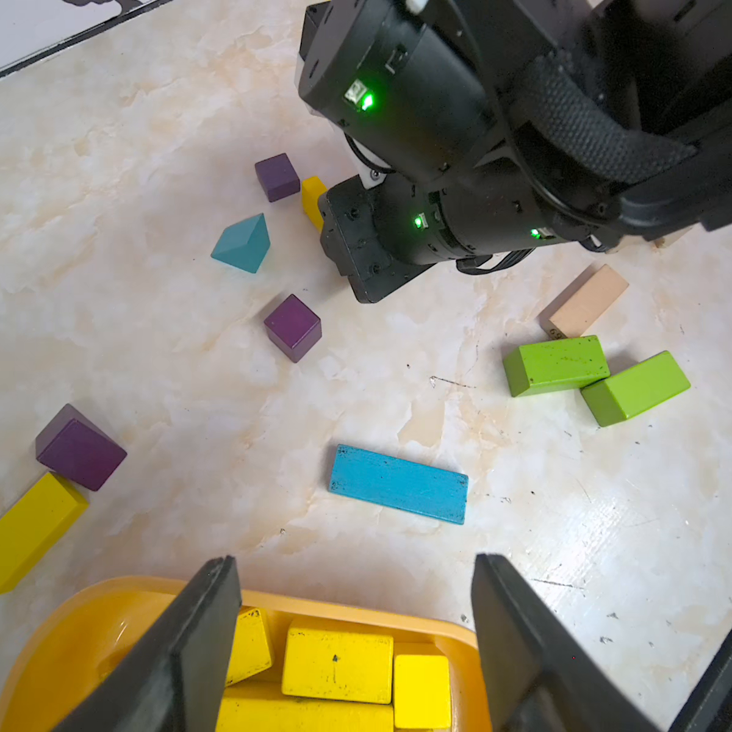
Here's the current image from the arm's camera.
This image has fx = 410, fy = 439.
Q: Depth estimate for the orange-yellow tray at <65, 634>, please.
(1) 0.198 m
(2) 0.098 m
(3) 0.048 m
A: (1)
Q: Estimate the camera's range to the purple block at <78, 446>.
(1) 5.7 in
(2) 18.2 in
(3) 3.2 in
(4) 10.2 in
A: (4)
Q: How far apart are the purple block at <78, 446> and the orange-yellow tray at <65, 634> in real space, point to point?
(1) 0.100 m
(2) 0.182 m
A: (1)
